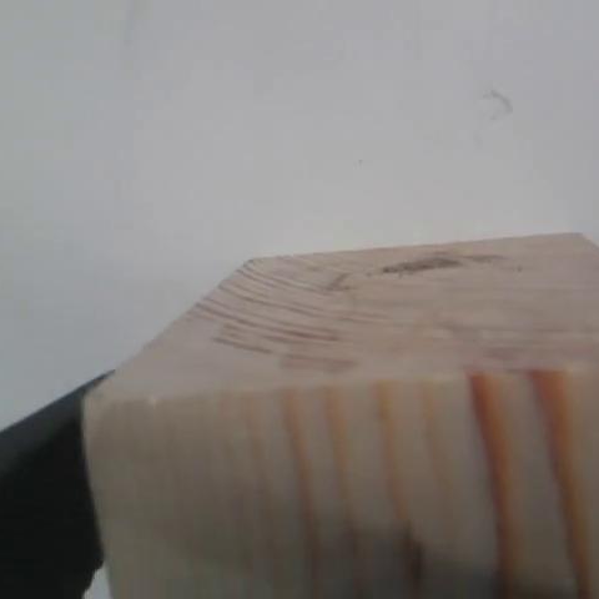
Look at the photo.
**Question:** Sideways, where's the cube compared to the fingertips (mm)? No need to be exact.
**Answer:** 3 right

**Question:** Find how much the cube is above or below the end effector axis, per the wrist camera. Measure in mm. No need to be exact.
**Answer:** 31 up

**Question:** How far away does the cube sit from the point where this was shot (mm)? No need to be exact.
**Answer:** 72

